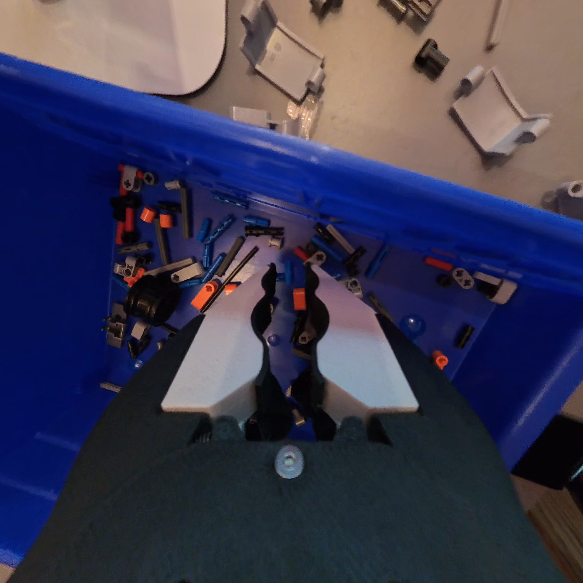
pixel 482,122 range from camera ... 131 millimetres
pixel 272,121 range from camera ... 137 millimetres
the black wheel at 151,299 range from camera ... 155 millimetres
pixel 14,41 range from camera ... 143 millimetres
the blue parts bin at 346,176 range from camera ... 58 millimetres
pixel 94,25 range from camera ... 137 millimetres
